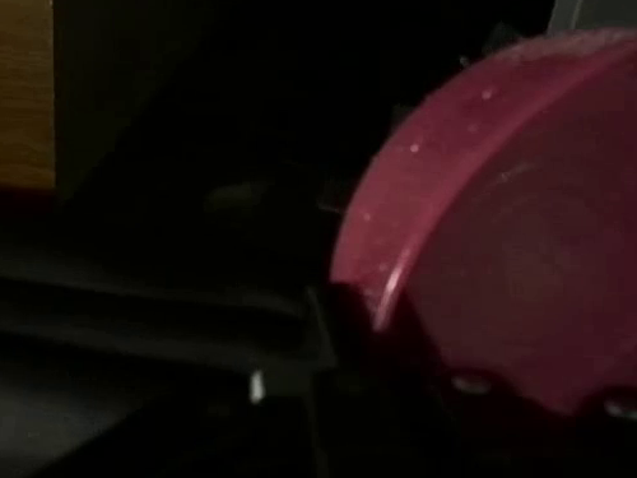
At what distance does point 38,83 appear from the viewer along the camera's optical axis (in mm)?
729

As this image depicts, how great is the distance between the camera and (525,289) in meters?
0.200

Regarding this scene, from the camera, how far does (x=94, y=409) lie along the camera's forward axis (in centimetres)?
50.7

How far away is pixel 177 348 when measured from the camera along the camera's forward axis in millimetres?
558

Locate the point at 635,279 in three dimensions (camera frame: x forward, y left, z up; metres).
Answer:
(0.207, -0.065, -0.009)

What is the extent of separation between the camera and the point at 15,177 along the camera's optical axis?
0.774 meters

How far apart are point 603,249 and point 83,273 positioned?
0.464 m

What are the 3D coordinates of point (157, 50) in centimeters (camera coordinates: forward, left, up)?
(99.6, 17.4, 20.4)

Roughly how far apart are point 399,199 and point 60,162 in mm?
656

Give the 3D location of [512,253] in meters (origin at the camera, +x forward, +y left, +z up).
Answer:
(0.194, -0.038, -0.003)

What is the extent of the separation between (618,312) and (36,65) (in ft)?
1.991

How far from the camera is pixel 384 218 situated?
160mm

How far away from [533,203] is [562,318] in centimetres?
3.0

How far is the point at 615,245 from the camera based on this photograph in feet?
0.660

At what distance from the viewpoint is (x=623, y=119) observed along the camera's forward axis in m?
0.185

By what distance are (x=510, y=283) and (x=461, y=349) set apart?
1.7 cm

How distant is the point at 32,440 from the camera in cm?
49.7
